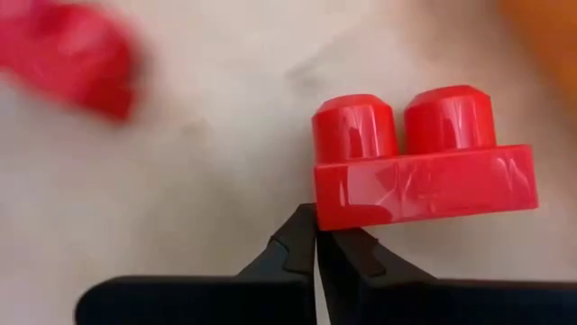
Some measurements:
camera-to-spot at pixel (x=166, y=27) distance: 14 centimeters
dist the spot at pixel (x=166, y=27) to the two-stud red brick at (x=423, y=157): 13 centimeters
the two-stud red brick at (x=423, y=157) distance from viewpoint: 9 centimeters
the spot at pixel (x=428, y=120) to the spot at pixel (x=221, y=141) straight line: 9 centimeters
the spot at pixel (x=428, y=120) camera range: 10 centimeters
